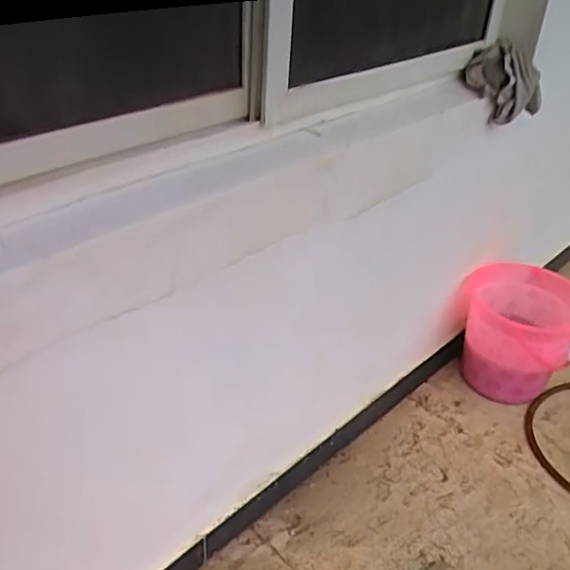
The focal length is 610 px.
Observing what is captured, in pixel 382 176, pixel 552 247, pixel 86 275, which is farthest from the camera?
pixel 552 247

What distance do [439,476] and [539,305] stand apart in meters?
0.66

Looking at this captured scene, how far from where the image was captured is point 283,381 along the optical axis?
1.29 metres

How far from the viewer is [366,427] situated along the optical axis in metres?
1.54

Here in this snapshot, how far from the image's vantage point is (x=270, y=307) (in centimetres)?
113.5

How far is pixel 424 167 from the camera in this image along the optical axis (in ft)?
3.59

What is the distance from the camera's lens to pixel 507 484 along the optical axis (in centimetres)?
147.1

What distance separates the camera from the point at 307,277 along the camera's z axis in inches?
44.25

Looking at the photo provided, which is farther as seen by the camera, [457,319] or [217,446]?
[457,319]

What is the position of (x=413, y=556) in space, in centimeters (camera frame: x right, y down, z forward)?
(27.6, 58.1, 130.2)

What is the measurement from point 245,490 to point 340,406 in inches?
11.68

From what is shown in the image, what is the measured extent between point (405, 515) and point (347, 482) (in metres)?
0.15

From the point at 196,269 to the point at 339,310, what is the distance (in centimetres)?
45.6

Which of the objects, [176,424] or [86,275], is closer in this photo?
[86,275]

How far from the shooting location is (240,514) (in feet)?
4.32

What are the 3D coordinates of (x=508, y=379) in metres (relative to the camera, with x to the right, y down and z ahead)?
(0.588, 0.250, 1.602)

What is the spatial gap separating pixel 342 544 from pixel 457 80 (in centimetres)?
103.7

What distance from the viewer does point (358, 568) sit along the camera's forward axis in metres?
1.27

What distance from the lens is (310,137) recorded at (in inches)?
41.01

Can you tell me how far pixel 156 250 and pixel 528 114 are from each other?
100.7 centimetres

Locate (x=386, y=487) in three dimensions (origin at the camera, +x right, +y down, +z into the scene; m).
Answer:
(0.239, 0.476, 1.431)

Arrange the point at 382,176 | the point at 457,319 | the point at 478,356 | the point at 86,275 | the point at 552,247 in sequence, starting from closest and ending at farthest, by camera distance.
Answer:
the point at 86,275, the point at 382,176, the point at 478,356, the point at 457,319, the point at 552,247

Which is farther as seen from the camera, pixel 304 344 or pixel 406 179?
pixel 304 344
